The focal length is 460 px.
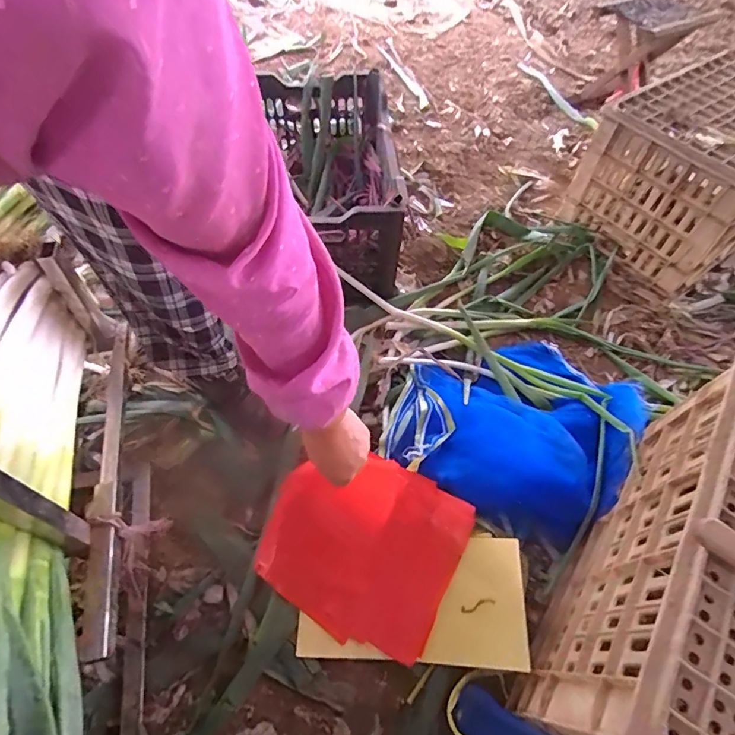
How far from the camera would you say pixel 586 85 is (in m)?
1.528

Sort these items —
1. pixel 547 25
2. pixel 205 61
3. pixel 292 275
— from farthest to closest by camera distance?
pixel 547 25 > pixel 292 275 > pixel 205 61

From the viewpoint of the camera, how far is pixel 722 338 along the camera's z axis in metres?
0.957

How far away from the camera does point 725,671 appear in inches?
15.56

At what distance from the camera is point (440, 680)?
2.052 ft

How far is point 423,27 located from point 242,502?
6.244 feet

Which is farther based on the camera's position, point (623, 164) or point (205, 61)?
point (623, 164)

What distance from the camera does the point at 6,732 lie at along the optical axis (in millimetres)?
325

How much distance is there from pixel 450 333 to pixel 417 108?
0.889m

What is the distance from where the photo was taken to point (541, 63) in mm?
1634

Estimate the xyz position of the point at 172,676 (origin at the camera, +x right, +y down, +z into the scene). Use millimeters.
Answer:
(-267, 422, 631)

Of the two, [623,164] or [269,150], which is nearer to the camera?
[269,150]

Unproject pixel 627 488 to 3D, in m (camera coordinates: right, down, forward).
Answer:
(0.382, 0.179, 0.680)

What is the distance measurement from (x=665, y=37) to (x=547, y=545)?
133.7 centimetres

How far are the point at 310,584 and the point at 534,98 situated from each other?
1517 millimetres

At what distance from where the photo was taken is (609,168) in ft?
3.184

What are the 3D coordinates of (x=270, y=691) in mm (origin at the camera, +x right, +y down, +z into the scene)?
(-131, 436, 621)

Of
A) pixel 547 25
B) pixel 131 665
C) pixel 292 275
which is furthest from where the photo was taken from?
pixel 547 25

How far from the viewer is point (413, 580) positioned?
65.5 cm

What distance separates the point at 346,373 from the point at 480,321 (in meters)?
0.572

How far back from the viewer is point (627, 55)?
1329 mm

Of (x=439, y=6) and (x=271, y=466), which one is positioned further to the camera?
(x=439, y=6)

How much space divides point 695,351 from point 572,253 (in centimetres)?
32.3
